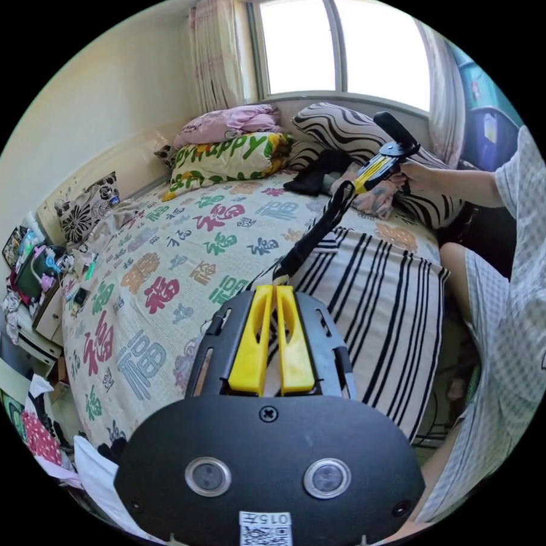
[request] Quick one: the surface at [240, 142] or the surface at [184, 217], which is farther out from the camera? Answer in JSON.
[reply] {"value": "surface at [240, 142]"}
[request] distance from camera to the surface at [255, 409]? In cm, please. Answer in JSON.
[reply] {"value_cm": 4.5}
[request] depth from camera for the surface at [184, 302]
In cm, please. Answer in JSON.
[reply] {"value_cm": 38.9}
[request] I want the one farther from the camera, the surface at [178, 256] or the surface at [162, 156]. Answer in JSON.
[reply] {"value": "surface at [162, 156]"}
[request] The surface at [365, 328] is how far from the camera? In cm, please. Answer in JSON.
[reply] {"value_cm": 29.9}
